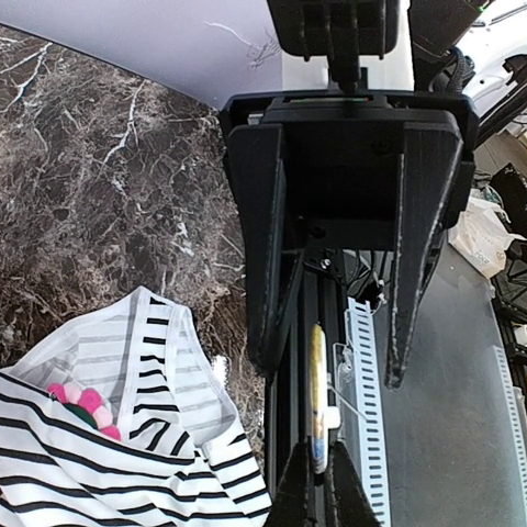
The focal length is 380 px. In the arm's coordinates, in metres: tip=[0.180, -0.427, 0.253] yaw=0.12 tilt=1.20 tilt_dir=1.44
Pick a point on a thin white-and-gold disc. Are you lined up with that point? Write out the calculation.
Thin white-and-gold disc: at (317, 363)
Where the gripper would land if lowered vertically: (158, 491)
Gap right in the picture ≈ -0.006 m, ignoring height (the point only appears right of the landing spot because of the viewpoint)
Gap up in the picture ≈ 0.022 m
Picture right, in the arm's axes = (cos(yaw), sin(yaw)) = (cos(0.12), sin(0.12)) = (0.993, 0.120)
Picture up, in the arm's axes = (-sin(yaw), cos(yaw)) = (-0.120, 0.993)
Move = gap right × picture right + gap up × picture up = -0.006 × (0.993, 0.120) + 0.022 × (-0.120, 0.993) = (-0.009, 0.021) m
Target = tip + move = (0.180, -0.427) + (-0.009, 0.021) = (0.171, -0.406) m
Distance to move = √((-0.009)² + 0.021²) = 0.023 m
Lined up (within 0.02 m)? 0.023 ≥ 0.02, so no
